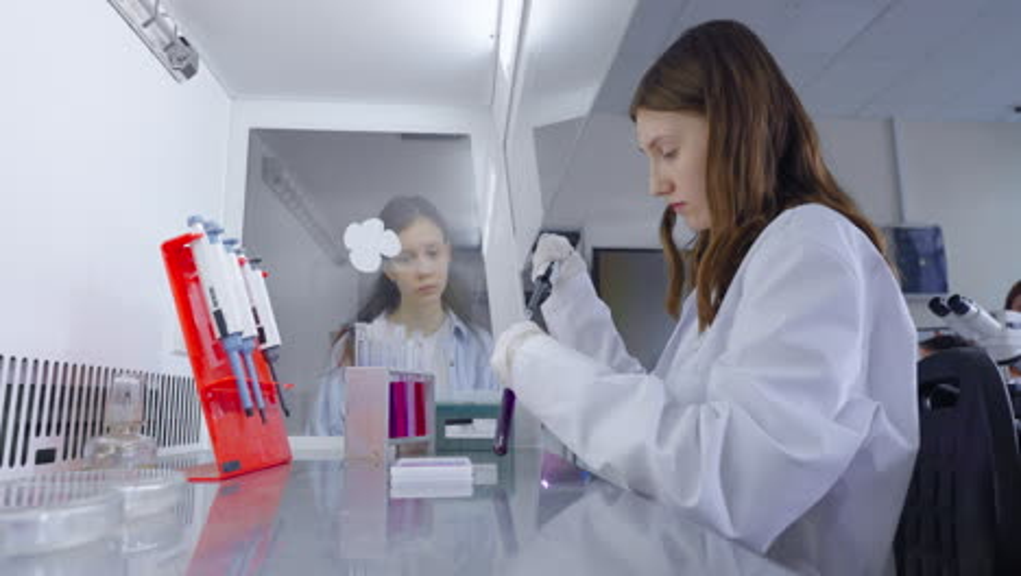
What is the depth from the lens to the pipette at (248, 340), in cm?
108.8
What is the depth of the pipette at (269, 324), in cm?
123.6
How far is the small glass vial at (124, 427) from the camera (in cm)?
110.3
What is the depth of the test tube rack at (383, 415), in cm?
126.1
